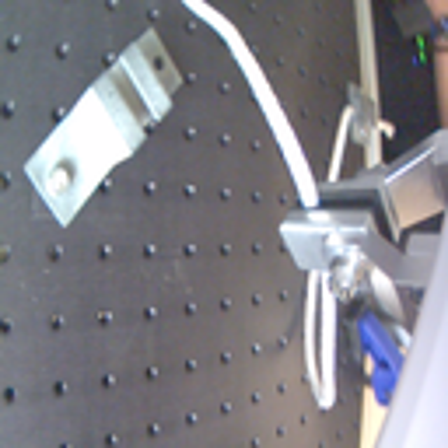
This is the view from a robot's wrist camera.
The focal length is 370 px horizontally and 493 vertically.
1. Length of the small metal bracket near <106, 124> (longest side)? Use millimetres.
90 millimetres
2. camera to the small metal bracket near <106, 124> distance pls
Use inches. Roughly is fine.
6 inches
